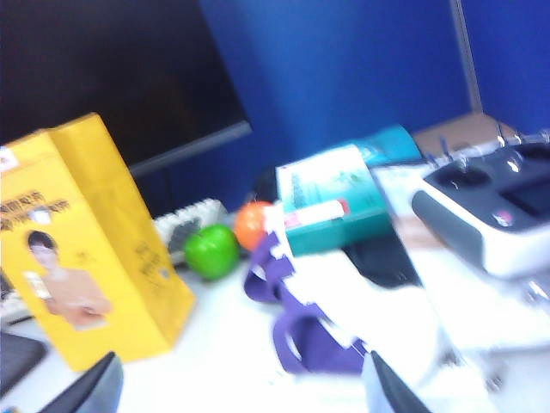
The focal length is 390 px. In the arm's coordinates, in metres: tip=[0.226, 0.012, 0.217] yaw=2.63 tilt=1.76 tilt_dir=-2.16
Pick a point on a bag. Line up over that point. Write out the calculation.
Bag: pixel (87, 249)
Going straight down, the gripper lands: below the picture
Offset right in the picture ≈ -0.229 m
Offset up in the picture ≈ 0.293 m
Picture right, in the arm's axes = (cos(yaw), sin(yaw)) = (cos(2.63), sin(2.63)) = (-0.872, 0.490)
Picture up, in the arm's axes = (-sin(yaw), cos(yaw)) = (-0.490, -0.872)
Move = offset right · picture right + offset up · picture up = -0.229 · (-0.872, 0.490) + 0.293 · (-0.490, -0.872) = (0.056, -0.368) m
Goal = tip + move = (0.226, 0.012) + (0.056, -0.368) = (0.282, -0.356) m
Length of the move = √(0.056² + (-0.368)²) = 0.372 m
Already lined up (within 0.02 m)? 0.372 ≥ 0.02, so no
